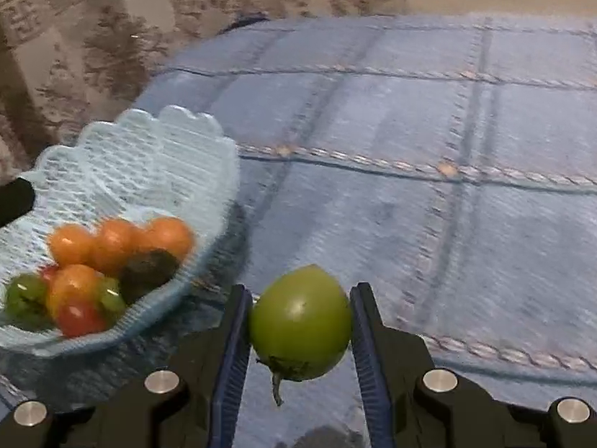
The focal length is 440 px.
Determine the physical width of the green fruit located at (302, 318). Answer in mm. I'd estimate 28 millimetres.
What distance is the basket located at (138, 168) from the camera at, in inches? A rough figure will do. Approximately 14 inches.
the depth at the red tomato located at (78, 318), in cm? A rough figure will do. The camera is 22 centimetres from the red tomato located at (78, 318).
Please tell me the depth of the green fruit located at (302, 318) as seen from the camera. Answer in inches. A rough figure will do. Its depth is about 4 inches.
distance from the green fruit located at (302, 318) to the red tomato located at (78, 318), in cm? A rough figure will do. Around 18 centimetres, point to point.
